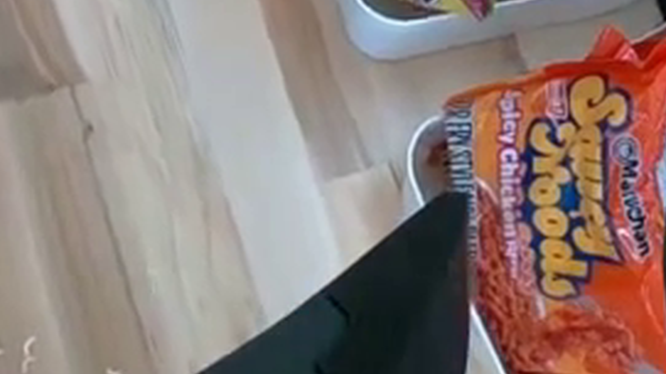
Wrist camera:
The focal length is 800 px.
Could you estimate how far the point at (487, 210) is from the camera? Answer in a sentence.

Along the camera's viewing axis, the point at (487, 210) is 33.8 centimeters out.

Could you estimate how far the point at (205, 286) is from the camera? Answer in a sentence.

Along the camera's viewing axis, the point at (205, 286) is 41.5 centimeters out.

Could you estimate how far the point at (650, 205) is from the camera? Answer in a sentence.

Along the camera's viewing axis, the point at (650, 205) is 28.5 centimeters out.

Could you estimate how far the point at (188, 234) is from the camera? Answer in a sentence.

Along the camera's viewing axis, the point at (188, 234) is 41.8 centimeters out.

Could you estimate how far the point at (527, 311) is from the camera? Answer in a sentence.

Along the camera's viewing axis, the point at (527, 311) is 32.8 centimeters out.

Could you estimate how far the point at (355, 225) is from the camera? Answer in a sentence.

Along the camera's viewing axis, the point at (355, 225) is 42.4 centimeters out.

